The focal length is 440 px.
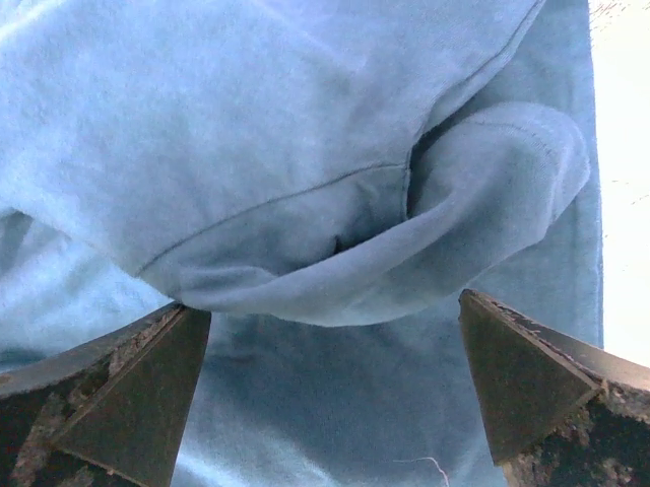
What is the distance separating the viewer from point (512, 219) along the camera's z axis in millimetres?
130

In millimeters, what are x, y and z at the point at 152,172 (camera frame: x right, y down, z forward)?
(-50, -21, 130)

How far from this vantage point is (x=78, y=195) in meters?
0.126

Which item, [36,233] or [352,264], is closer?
[352,264]

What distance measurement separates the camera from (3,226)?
8.01 inches

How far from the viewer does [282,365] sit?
0.173 meters

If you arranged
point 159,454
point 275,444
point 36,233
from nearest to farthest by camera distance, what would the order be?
1. point 159,454
2. point 275,444
3. point 36,233

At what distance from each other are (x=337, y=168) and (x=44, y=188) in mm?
84

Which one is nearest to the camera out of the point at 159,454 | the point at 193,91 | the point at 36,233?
the point at 159,454

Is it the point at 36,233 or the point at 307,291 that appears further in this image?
the point at 36,233

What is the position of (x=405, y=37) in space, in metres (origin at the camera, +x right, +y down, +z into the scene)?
(0.027, -0.068, 0.143)

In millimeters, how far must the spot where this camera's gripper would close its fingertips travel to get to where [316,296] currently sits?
25

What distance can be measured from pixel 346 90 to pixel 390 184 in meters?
0.032

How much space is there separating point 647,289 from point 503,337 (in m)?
0.094

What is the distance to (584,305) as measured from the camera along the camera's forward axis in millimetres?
162

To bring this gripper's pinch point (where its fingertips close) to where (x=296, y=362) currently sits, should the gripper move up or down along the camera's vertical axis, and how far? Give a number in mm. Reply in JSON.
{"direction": "down", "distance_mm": 27}

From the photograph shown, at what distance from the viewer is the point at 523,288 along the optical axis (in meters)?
0.166

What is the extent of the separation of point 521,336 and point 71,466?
0.094 meters

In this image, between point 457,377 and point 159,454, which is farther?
point 457,377

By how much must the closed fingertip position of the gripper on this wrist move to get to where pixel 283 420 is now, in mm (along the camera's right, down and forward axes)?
(-18, 45, 12)

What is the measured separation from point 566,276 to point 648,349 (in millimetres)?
44

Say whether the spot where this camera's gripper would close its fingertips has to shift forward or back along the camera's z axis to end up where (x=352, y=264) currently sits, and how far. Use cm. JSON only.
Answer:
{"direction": "back", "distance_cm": 2.4}

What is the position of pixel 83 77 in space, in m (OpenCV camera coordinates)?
(-0.068, -0.047, 0.125)

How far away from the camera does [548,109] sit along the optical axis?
144 mm

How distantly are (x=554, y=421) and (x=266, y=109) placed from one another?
110 mm

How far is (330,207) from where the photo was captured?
0.447 ft

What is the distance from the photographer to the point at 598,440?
7.0cm
